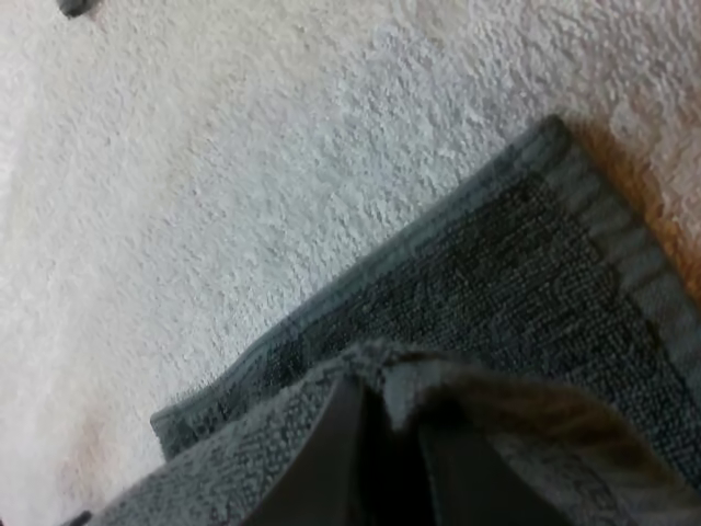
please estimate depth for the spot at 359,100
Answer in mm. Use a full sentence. The distance from the camera to the spot at 359,100 is 210 mm.
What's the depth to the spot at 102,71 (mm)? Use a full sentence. From the lens, the spot at 102,71 is about 310 mm away.
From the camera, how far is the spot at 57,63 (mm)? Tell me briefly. The camera depth at the spot at 57,63 is 335 mm.
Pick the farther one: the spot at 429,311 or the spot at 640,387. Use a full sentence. Seen from the camera, of the spot at 429,311 and the spot at 640,387 the further one is the spot at 429,311.
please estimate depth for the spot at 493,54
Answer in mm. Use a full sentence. Relative to the camera, the spot at 493,54 sits at a depth of 175 mm.
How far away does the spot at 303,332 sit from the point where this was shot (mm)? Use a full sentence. The spot at 303,332 has a depth from the camera of 250 mm.
